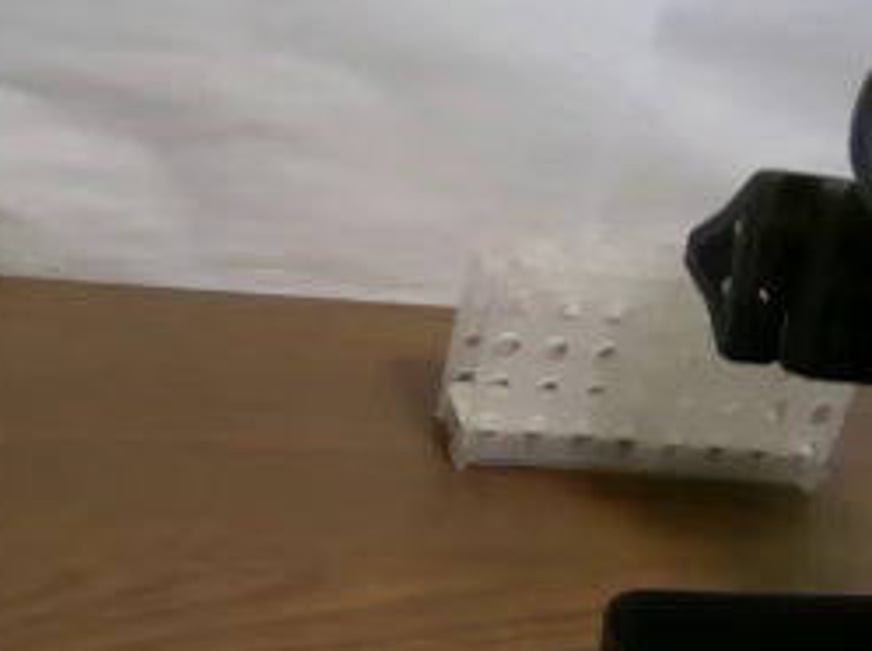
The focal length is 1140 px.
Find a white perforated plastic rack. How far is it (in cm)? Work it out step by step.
Pixel: (593, 383)
Edge pixels: (640, 471), (653, 251)
Size in the image = sqrt((653 - 640)**2 + (471 - 251)**2) = 220 px
Actual size ~ 9.8 cm
Distance from the camera = focal length * actual size / size in the image = 1140 * 9.8 / 220 = 50.8 cm
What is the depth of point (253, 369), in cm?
56.8
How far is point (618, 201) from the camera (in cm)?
64.7
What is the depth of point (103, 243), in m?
0.623
